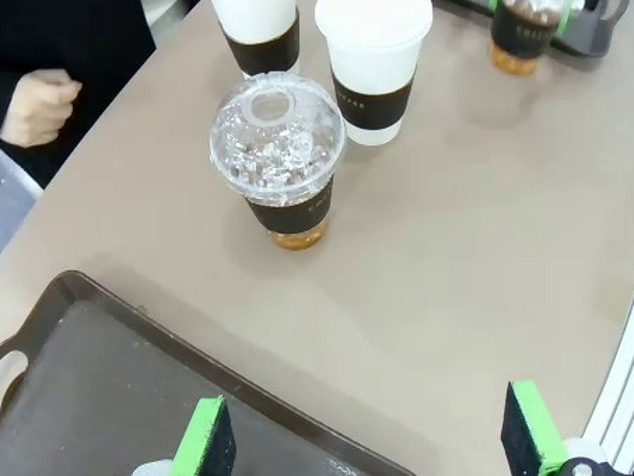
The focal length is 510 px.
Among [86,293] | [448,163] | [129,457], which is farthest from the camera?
[448,163]

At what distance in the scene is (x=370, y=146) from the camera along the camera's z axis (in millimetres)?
499

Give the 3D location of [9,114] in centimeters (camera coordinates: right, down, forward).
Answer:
(-34.4, -14.1, 48.5)

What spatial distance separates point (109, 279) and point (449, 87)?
0.40 metres

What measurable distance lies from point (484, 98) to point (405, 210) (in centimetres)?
16.3

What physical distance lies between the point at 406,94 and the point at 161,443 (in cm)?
37.5

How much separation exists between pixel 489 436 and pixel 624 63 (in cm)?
46.9

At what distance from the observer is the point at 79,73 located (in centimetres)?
55.4

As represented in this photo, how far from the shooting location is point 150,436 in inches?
15.98

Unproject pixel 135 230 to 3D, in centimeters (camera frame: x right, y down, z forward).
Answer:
(-18.0, -0.8, 48.2)

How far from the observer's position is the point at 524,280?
0.44m

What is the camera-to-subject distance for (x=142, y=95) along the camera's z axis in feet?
1.78

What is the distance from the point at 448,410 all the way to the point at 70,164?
0.46 meters

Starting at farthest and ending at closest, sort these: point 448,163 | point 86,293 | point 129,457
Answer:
1. point 448,163
2. point 86,293
3. point 129,457

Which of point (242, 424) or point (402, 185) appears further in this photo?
point (402, 185)

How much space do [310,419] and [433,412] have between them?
0.350 feet

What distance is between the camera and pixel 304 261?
0.46m

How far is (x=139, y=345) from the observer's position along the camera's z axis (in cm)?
43.7

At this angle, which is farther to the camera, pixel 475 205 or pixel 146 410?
pixel 475 205

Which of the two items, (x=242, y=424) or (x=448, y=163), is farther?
(x=448, y=163)

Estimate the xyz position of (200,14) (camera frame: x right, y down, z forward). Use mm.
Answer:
(-143, -281, 584)

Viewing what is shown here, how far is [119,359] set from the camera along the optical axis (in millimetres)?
434

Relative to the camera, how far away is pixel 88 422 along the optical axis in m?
0.41
